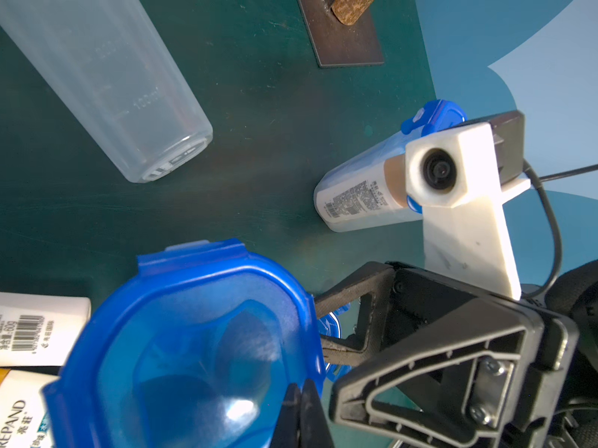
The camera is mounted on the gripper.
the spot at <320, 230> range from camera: 29.4 cm
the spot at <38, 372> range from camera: 15.1 cm
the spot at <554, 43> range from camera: 39.4 cm
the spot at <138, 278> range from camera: 8.1 cm
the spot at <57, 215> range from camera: 17.0 cm
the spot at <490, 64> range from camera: 45.0 cm
